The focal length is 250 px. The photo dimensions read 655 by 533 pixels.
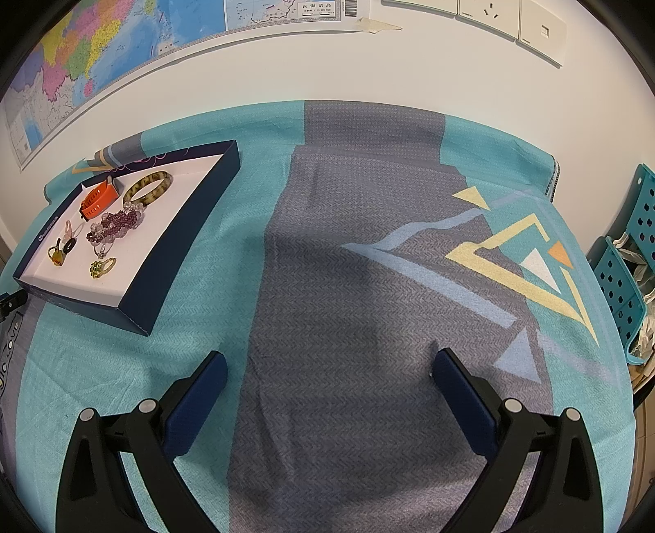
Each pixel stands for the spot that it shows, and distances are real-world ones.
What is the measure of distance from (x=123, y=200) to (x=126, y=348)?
182mm

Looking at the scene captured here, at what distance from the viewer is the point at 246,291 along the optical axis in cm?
13.6

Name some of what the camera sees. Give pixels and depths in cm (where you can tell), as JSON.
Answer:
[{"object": "small green-stone ring", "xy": [100, 267]}, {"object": "map", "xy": [102, 44]}, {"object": "purple bead bracelet", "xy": [119, 223]}, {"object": "orange smart band", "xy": [98, 199]}, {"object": "jewelry box", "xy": [172, 245], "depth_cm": 13.6}, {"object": "mottled green-brown bangle", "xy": [147, 187]}]

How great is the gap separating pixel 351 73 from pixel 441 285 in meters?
0.26

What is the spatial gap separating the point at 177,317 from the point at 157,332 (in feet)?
0.05

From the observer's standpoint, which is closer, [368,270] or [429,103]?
[368,270]

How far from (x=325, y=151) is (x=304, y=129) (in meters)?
0.06

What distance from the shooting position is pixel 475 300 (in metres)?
0.13

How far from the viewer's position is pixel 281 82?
224 millimetres

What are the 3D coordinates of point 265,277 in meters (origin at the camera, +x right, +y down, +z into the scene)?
(-0.036, -0.003, 0.141)

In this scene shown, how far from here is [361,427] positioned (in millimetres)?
93

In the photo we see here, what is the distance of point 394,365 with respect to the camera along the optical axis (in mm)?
110

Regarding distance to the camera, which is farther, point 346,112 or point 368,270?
point 346,112

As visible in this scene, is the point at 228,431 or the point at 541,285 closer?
the point at 228,431

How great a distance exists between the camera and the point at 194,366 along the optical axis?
0.358ft

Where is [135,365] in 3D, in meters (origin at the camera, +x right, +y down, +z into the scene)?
(-0.109, 0.046, 0.106)

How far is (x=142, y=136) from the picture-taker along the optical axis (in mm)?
249

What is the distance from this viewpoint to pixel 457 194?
0.627 feet
